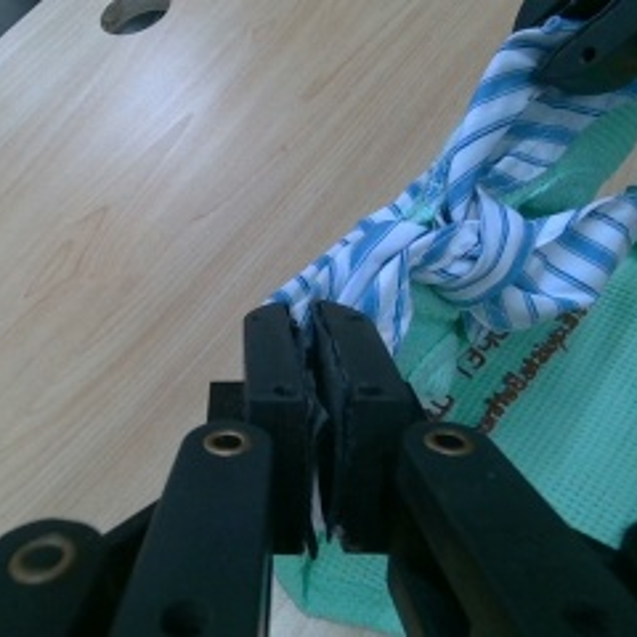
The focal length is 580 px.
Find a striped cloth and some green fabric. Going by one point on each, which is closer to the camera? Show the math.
Striped cloth: pixel (516, 269), depth ≈ 12.6 cm
Green fabric: pixel (611, 394), depth ≈ 19.8 cm
Compare the depths: 12.6 < 19.8
Closer: striped cloth
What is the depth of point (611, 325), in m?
0.207
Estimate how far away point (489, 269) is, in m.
0.124
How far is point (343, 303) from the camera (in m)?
0.106
